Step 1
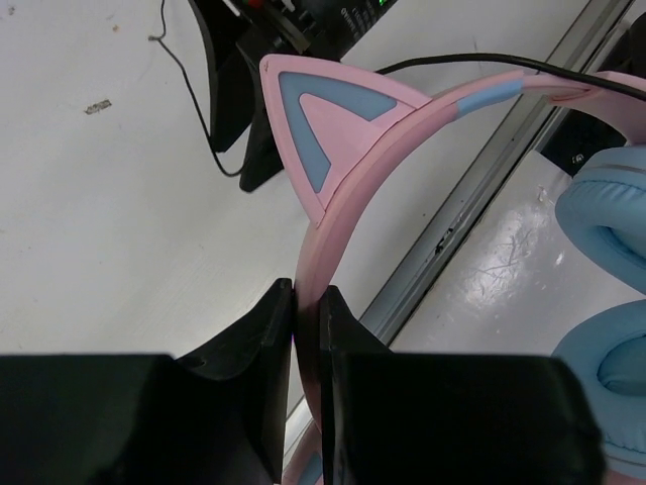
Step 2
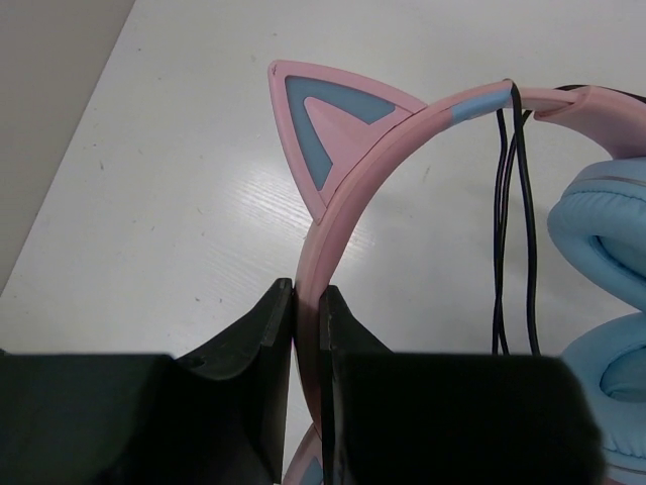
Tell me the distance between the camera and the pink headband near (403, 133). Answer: 13.1 cm
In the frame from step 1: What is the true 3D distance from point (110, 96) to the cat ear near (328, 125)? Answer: 44.3 cm
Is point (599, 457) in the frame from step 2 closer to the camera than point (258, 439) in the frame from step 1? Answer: yes
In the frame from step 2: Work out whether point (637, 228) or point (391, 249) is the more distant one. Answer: point (391, 249)
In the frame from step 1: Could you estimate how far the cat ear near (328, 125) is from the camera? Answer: 11.8 cm
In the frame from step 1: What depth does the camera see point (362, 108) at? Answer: 11.8 cm
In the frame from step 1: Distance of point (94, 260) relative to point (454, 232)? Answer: 39.7 cm
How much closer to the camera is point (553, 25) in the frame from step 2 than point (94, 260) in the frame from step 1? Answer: 5.7 cm
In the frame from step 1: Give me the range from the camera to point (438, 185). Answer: 44.8 cm
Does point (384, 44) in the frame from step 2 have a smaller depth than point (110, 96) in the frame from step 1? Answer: yes
